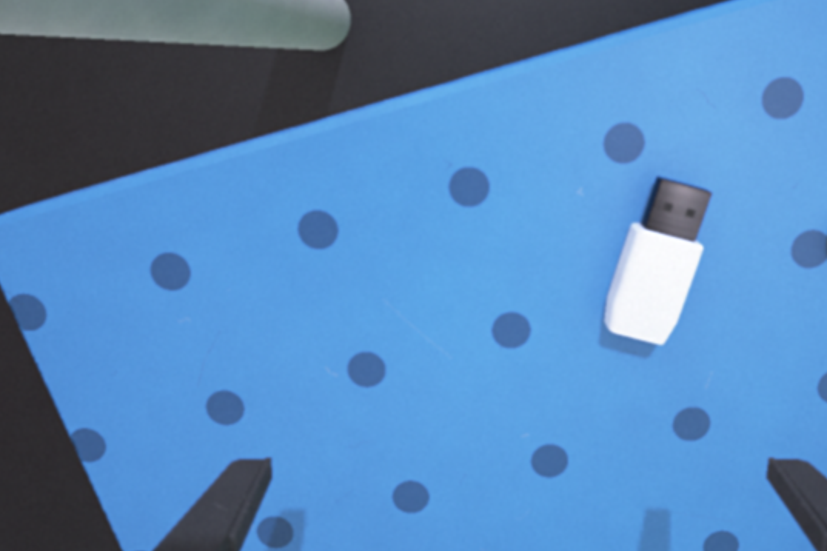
Prompt: How far does the TCP still need to travel forward to reach the level of the plug at pixel (658, 262) in mm?
Response: About 41mm, forward only.

Prompt: wrist camera vertical offset from the tool axis to the plug at pixel (658, 262)
(Unit: mm)
Response: Move 23mm up.

Prompt: In end-effector terms, how much left/right and up/down until the tool tip points at the point at (244, 317) in mm?
Response: 62mm left and 6mm up.

Prompt: Where's the plug at pixel (658, 262) relative to the claw, left or right?
Response: I'd say right.

Prompt: How far ahead along the tool axis is the point at (244, 317) from the TCP in mm?
Response: Around 50mm to go.

Prompt: Identify whether the point at (809, 380) is left or right of the gripper in the image.
Response: Confirmed: right.

